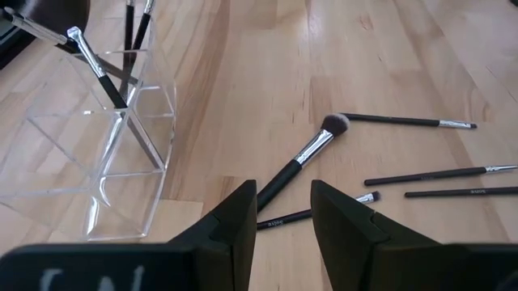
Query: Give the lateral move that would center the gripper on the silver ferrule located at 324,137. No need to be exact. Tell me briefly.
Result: 0.05 metres to the right to line up with the silver ferrule located at 324,137.
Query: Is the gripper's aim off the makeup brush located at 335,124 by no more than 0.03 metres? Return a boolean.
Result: False
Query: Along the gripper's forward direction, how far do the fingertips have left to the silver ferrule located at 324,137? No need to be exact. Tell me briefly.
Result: 0.13 metres or so.
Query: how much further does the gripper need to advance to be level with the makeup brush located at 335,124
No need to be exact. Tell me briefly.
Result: 0.14 metres forward.
